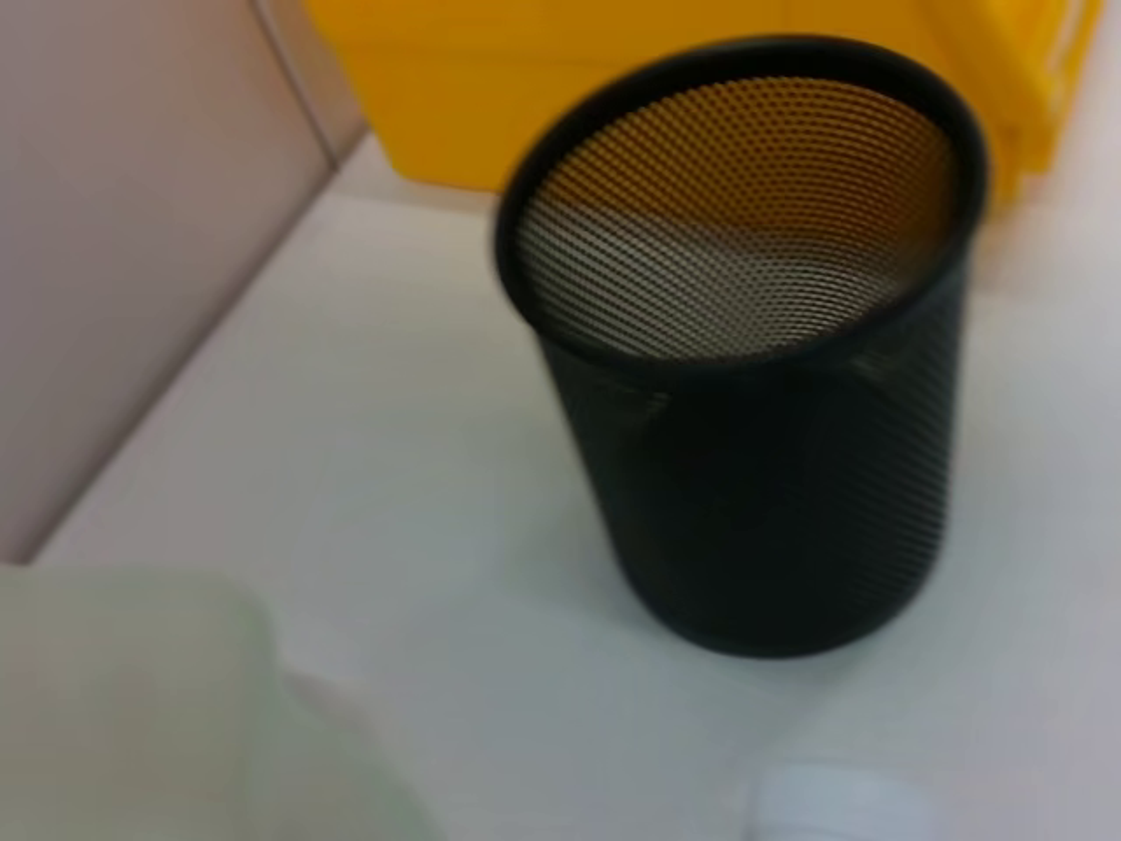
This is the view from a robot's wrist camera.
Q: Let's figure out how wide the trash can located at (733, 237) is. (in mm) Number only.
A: 77
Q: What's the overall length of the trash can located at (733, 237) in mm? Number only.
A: 126
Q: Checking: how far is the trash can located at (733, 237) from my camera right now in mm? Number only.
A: 238
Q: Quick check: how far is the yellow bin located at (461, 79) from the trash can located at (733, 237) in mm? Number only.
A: 119
